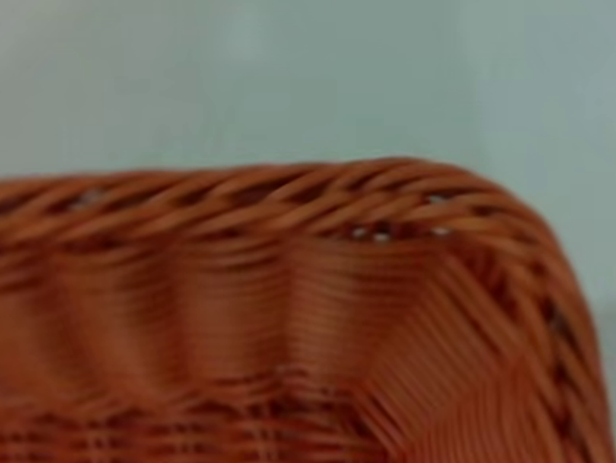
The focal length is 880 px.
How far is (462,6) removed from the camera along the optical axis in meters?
0.283

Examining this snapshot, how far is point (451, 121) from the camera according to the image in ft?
0.892

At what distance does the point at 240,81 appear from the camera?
0.274 m

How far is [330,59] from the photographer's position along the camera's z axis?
27.7 centimetres

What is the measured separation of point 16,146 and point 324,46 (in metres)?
0.098

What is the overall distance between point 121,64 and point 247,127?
0.043 metres

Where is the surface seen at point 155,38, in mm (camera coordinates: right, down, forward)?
(-47, -60, 278)

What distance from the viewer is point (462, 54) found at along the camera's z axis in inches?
10.95

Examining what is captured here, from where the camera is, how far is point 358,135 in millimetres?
270

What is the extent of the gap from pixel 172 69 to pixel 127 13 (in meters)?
0.023

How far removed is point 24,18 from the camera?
0.278m

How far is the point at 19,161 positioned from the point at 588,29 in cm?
18.1

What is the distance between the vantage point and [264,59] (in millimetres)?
276

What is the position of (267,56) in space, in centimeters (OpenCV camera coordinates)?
(-1.2, -5.4, 27.7)

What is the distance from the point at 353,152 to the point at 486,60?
0.053 metres

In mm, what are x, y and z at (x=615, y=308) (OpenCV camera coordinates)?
(91, 23, 258)

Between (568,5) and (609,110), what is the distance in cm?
3.8

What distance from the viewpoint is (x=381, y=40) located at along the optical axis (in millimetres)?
279
